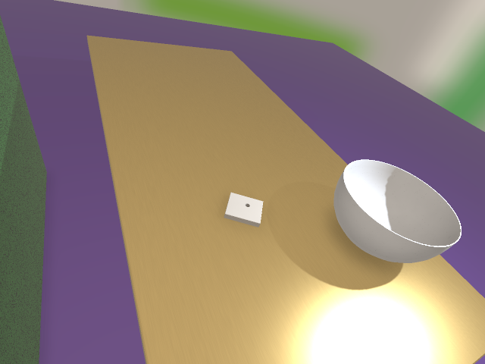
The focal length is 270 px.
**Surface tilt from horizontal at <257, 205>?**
0 degrees.

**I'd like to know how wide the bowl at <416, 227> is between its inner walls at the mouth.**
9.3 inches.

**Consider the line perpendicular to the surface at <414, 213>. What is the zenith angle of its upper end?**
66 degrees.

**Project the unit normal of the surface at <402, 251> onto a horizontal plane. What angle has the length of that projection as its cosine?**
7 degrees.

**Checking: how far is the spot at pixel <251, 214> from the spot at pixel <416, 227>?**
15.0 inches.

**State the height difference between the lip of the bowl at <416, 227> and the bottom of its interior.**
4.9 inches.

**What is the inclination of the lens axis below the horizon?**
40 degrees.

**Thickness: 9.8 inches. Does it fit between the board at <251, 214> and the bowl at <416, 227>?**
No.

